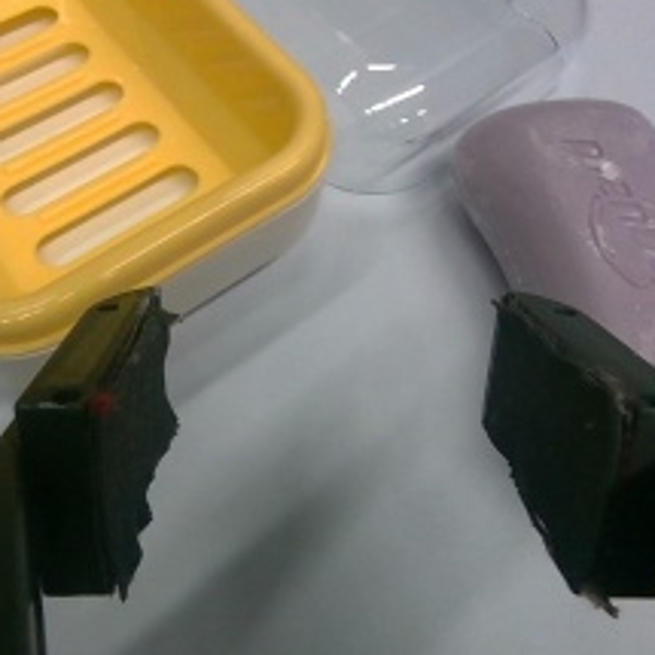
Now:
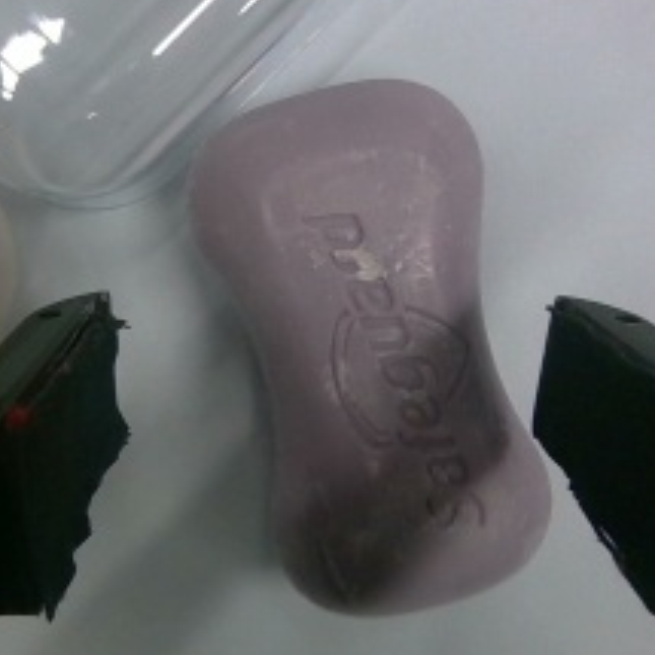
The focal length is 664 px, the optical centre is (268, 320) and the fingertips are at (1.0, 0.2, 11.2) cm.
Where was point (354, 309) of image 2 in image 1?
[603, 195]
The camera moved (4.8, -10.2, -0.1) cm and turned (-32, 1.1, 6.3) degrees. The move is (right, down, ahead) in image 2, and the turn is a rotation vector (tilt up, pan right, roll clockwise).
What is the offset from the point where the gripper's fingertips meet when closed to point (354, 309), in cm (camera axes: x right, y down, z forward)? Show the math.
Same point in image 1: (603, 195)
Lens distortion: small
Corrected for the turn = (603, 195) rotated by (32, -1.1, -6.3) degrees = (657, -343)
Shift in y = -343 - 309 = -652 px
Pixels from centre = -343 - 320 = -663 px
Depth = (focal length * move down - pixels from centre * move ahead) / shift = (664 * (-10.2) - (-663) * (-0.1)) / (-652) = (-6772.8 - 66.3) / (-652) = -6839.1 / (-652) = 10.5 cm
Right of the camera = (x - centre x) * depth / focal length = (354 - 268) * 10.5 / 664 = 1.4 cm
Down from the camera = (y - centre y) * depth / focal length = (309 - 320) * 10.5 / 664 = -0.2 cm
From the fingertips = (right, down, depth) - fingertips = (1.4, -0.2, 10.5) - (1.0, 0.2, 11.2) = (0.4, -0.4, -0.7) cm
Between the fingers? yes
